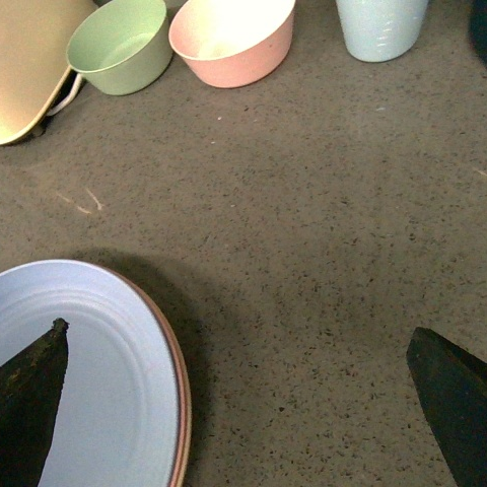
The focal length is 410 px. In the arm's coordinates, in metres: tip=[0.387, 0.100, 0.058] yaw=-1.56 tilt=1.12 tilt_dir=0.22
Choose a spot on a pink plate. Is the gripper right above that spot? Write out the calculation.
Pink plate: at (183, 405)
Where the gripper would land: (320, 426)
Gap right in the picture ≈ -0.070 m
Gap up in the picture ≈ 0.009 m
Picture right, in the arm's axes = (cos(yaw), sin(yaw)) = (cos(-1.56), sin(-1.56)) = (0.011, -1.000)
Picture up, in the arm's axes = (-sin(yaw), cos(yaw)) = (1.000, 0.011)
Move = gap right × picture right + gap up × picture up = -0.070 × (0.011, -1.000) + 0.009 × (1.000, 0.011) = (0.008, 0.070) m
Goal = tip + move = (0.387, 0.100) + (0.008, 0.070) = (0.395, 0.170) m
Length of the move = √(0.008² + 0.070²) = 0.070 m
Lined up (within 0.02 m)? 0.070 ≥ 0.02, so no
